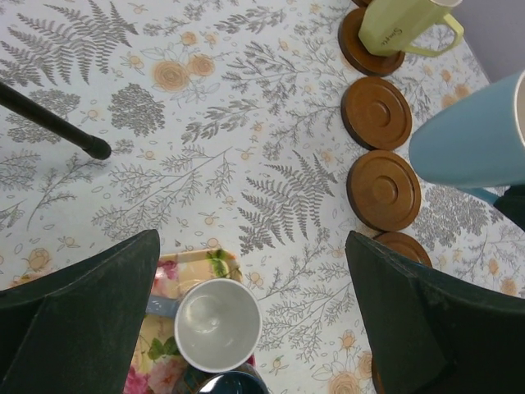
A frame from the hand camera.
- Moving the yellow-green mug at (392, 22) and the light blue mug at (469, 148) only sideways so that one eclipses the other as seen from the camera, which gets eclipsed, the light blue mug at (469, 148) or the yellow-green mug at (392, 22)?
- The yellow-green mug
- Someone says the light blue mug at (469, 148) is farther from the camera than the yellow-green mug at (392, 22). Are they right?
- No
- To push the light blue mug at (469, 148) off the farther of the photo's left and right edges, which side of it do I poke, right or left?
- Right
